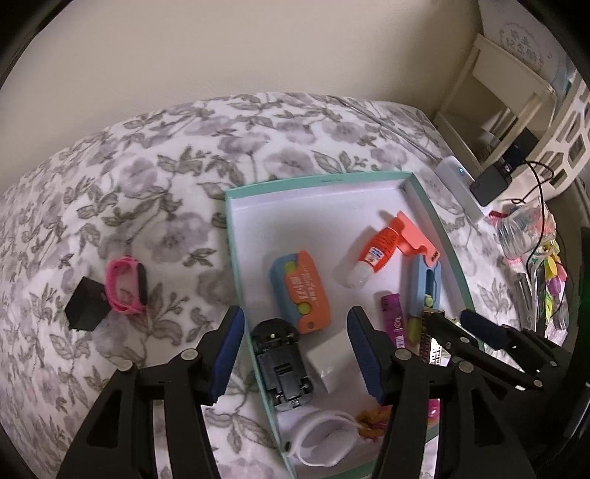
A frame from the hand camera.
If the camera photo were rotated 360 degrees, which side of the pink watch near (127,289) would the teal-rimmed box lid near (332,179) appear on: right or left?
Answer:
Right
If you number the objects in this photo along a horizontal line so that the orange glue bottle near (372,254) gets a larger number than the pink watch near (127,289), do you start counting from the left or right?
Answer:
Left
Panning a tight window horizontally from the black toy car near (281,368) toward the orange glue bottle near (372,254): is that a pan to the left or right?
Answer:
Right
